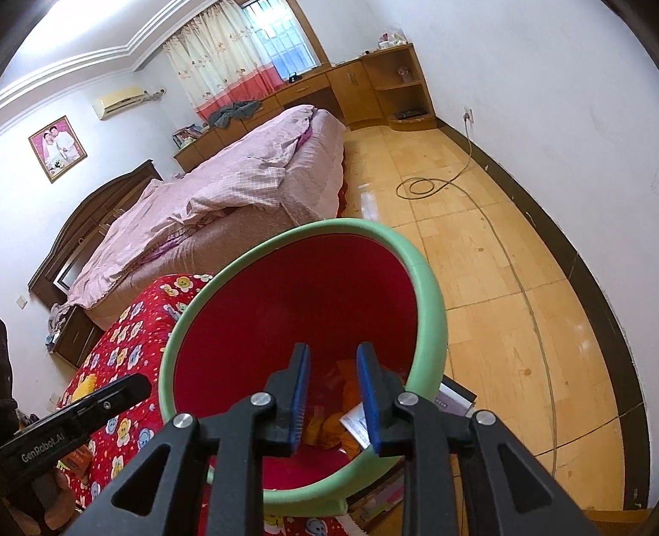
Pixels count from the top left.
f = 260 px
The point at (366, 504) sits 24.3 centimeters from the camera.
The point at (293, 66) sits 260.7 centimeters from the camera.
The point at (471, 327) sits 67.8 centimeters from the camera.
